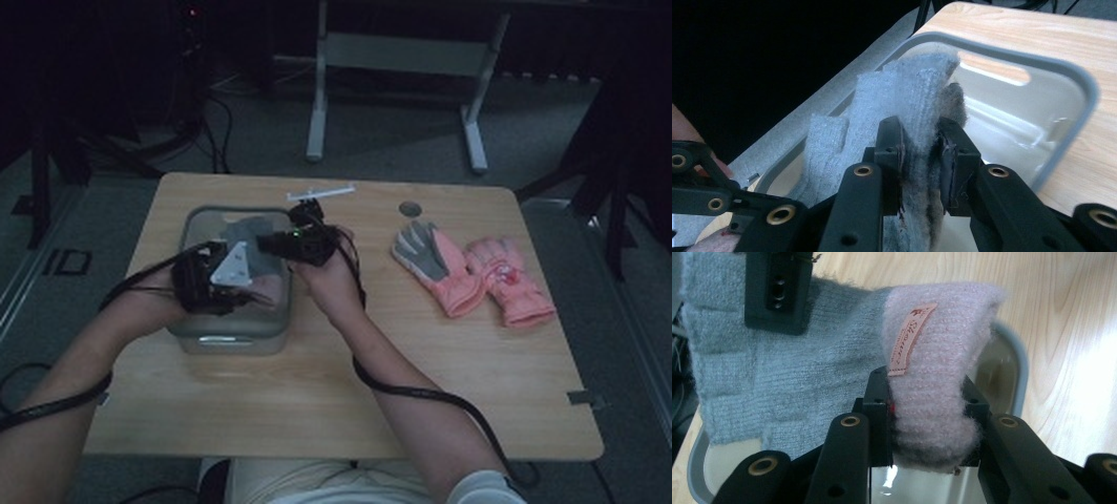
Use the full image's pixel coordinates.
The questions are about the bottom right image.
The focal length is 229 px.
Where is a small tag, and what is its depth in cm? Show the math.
Location: (910, 338)
Endpoints: (891, 375), (924, 304)
Span in pixels = sqrt((924 - 891)^2 + (375 - 304)^2) = 78 px
Real span ≈ 3.1 cm
Depth = focal length * real span / span in pixels = 229 * 3.1 / 78 = 9.1 cm
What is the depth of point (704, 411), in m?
0.115
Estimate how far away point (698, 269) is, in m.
0.105
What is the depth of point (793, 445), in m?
0.109
